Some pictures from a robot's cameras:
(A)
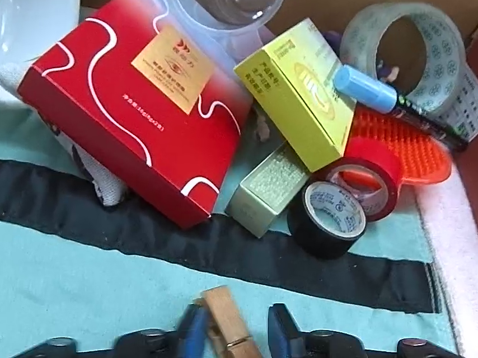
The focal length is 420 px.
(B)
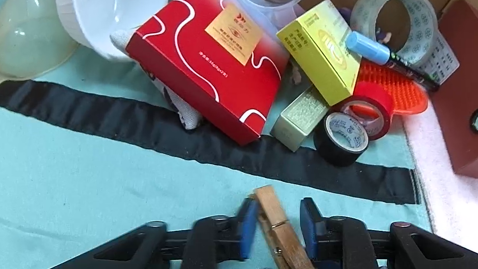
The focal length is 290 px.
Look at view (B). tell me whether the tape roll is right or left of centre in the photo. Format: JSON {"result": "right"}
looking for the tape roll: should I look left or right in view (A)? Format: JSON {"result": "right"}
